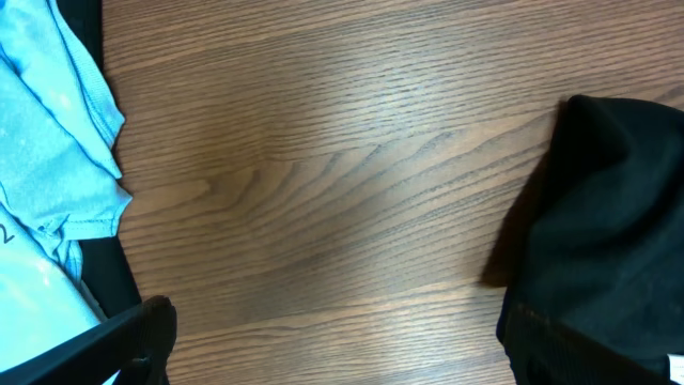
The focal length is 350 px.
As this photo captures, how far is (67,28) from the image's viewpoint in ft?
0.728

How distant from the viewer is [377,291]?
28.0 centimetres

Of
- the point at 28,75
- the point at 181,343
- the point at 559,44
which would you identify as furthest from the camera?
the point at 181,343

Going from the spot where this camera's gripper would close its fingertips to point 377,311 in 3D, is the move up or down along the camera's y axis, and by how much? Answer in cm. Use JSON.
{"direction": "down", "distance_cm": 6.3}

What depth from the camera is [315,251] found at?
10.77 inches

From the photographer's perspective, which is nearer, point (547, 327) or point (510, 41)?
point (547, 327)

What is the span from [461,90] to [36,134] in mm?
295

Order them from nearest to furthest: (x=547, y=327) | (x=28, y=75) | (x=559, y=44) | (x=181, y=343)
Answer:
(x=547, y=327) < (x=28, y=75) < (x=559, y=44) < (x=181, y=343)

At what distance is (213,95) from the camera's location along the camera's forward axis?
25.1 centimetres

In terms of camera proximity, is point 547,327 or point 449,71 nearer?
point 547,327

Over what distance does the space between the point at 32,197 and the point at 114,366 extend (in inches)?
9.13

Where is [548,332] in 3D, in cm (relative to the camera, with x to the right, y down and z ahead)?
(4.6, 3.1, 7.7)

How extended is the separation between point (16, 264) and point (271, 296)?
177mm

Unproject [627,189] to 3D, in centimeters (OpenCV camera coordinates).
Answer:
(19.7, -0.2, 23.8)

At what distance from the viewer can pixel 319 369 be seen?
11.48 inches

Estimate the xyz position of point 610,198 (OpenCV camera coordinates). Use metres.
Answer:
(0.187, 0.003, 0.241)

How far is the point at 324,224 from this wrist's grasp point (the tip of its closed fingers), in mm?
175

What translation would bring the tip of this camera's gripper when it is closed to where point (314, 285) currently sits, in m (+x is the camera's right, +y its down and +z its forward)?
(-0.022, 0.040, 0.183)

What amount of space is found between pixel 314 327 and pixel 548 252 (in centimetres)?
18.9

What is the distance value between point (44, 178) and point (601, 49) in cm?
40.4

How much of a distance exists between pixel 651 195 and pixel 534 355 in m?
0.233

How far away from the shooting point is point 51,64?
0.733 ft

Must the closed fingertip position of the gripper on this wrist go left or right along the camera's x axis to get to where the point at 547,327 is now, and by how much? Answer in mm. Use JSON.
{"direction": "right", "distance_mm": 47}

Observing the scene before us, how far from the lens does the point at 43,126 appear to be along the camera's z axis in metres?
0.231

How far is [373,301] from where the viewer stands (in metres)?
0.282

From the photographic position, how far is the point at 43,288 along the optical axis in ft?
0.804

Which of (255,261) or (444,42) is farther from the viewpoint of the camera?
(255,261)
